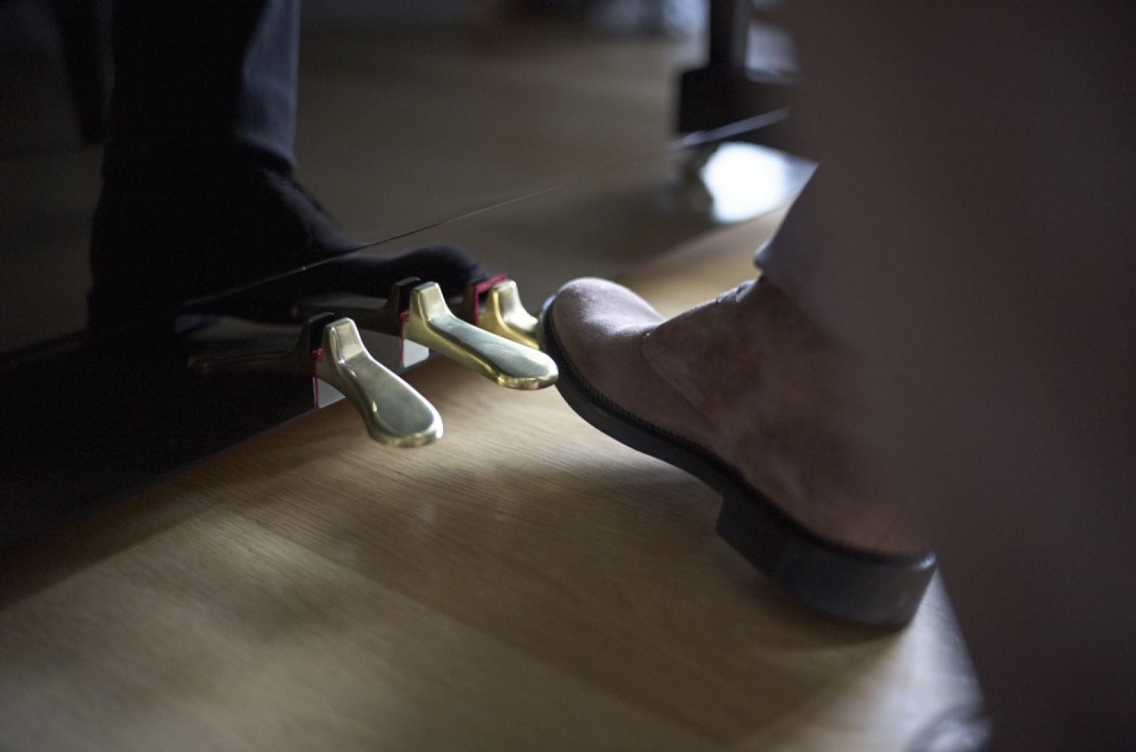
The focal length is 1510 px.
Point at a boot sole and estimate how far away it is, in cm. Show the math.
Position in the image: (759, 516)
Opposite edges: (538, 332), (906, 622)
Apparent size = √((906 − 538)² + (622 − 332)²) = 469 px
Actual size ≈ 26.8 cm
Depth = focal length × actual size ÷ apparent size = 1510 × 26.8 ÷ 469 = 86.3 cm
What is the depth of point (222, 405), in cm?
99.1
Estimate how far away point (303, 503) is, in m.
0.99
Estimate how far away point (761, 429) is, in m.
0.87
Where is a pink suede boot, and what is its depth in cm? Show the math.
Position in the image: (745, 435)
Opposite edges: (572, 282), (919, 599)
Apparent size = √((919 − 572)² + (599 − 282)²) = 470 px
Actual size ≈ 27.2 cm
Depth = focal length × actual size ÷ apparent size = 1510 × 27.2 ÷ 470 = 87.4 cm
